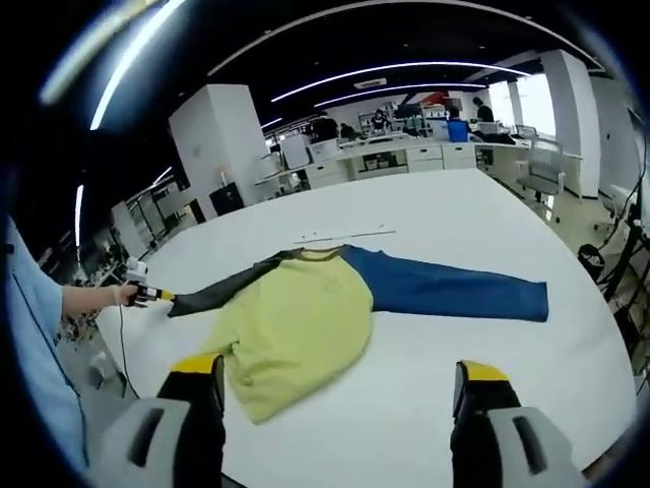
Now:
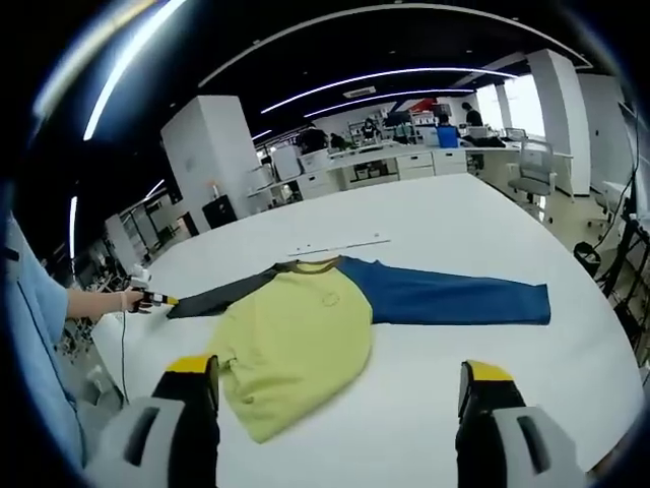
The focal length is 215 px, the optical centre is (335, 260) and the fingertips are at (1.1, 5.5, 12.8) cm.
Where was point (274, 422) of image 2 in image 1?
[273, 404]
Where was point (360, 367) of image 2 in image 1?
[358, 353]
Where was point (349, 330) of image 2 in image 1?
[349, 318]
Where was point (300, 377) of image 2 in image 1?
[299, 362]
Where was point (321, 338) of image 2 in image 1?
[322, 323]
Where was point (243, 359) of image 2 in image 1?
[245, 342]
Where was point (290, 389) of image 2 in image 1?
[290, 373]
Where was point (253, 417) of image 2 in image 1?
[252, 399]
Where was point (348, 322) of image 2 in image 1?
[349, 310]
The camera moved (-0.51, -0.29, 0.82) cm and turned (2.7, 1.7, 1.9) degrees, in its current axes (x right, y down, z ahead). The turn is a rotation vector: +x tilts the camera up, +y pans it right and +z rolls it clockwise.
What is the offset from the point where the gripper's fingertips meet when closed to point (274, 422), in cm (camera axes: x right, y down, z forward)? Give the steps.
Match in image 1: (273, 404)
Lens distortion: too large to triangulate
Depth ≈ 20.7 cm
Right of the camera ≈ -7.7 cm
Down from the camera ≈ 20.3 cm
Offset = (right, down, depth) − fingertips = (-7.7, 20.3, 20.7) − (1.1, 5.5, 12.8) = (-8.8, 14.8, 7.9) cm
Between the fingers? no
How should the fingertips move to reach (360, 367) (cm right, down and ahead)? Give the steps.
Match in image 1: (358, 353)
Lens distortion: small
Corrected for the turn = (358, 353) rotated by (-2.7, -1.7, -1.9) degrees = (355, 364)
Parallax in x = 355 − 360 = -5 px, too small to triangulate
Depth ≈ 25.5 cm
Right of the camera ≈ 3.2 cm
Down from the camera ≈ 13.9 cm
Offset = (right, down, depth) − fingertips = (3.2, 13.9, 25.5) − (1.1, 5.5, 12.8) = (2.1, 8.4, 12.7) cm
Between the fingers? no
